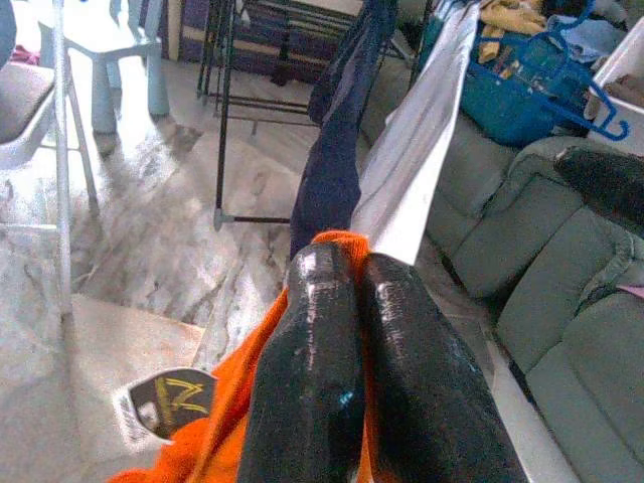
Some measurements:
Q1. Would you say point column 487, row 336 or point column 312, row 321 is farther from the camera?
[A] point column 487, row 336
[B] point column 312, row 321
A1. [A]

Q2. Would you say point column 556, row 311 or point column 493, row 333 is farther from the camera?
[A] point column 493, row 333
[B] point column 556, row 311
A2. [A]

Q3. Would you say point column 174, row 335 or point column 508, row 162 is farther from the camera?
[A] point column 508, row 162
[B] point column 174, row 335
A3. [A]

Q4. How far is point column 587, row 86 from me, looking through this camera?
[A] 224.3 cm
[B] 102.0 cm
[C] 493.4 cm
A4. [B]

Q5. Q: distance between point column 487, row 336 and point column 556, row 311?
[A] 26.7 cm
[B] 16.3 cm
[C] 43.7 cm
A5. [A]

